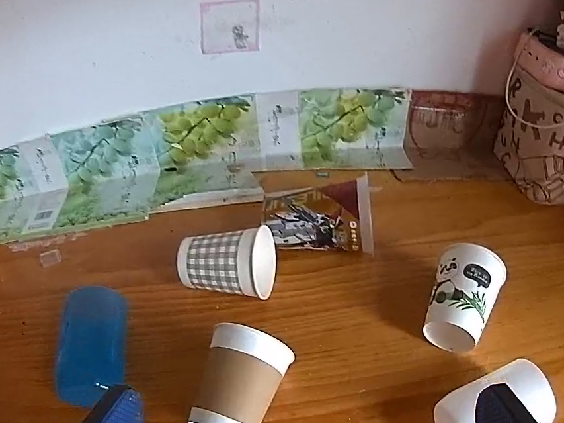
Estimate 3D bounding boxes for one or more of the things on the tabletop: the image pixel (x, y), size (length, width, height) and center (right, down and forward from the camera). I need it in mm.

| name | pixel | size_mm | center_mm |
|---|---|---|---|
| white cup | [470, 278] | [80, 62, 66] | [166, 81, 345] |
| checkered paper cup | [240, 262] | [93, 54, 68] | [-54, 59, 387] |

